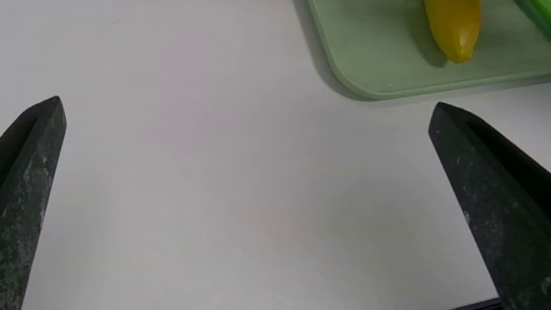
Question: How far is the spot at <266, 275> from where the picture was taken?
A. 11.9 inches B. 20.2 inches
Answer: A. 11.9 inches

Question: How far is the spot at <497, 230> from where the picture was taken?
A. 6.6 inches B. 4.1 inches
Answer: B. 4.1 inches

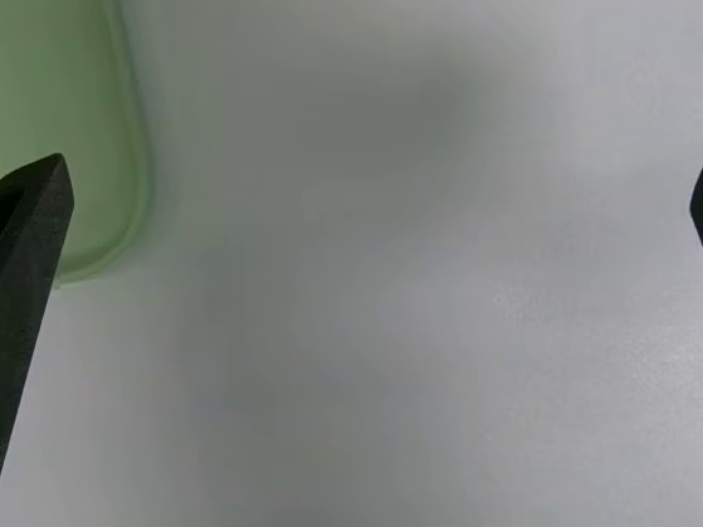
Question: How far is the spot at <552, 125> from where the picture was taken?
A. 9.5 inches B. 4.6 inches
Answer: A. 9.5 inches

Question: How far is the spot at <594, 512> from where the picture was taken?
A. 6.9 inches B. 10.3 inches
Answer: B. 10.3 inches

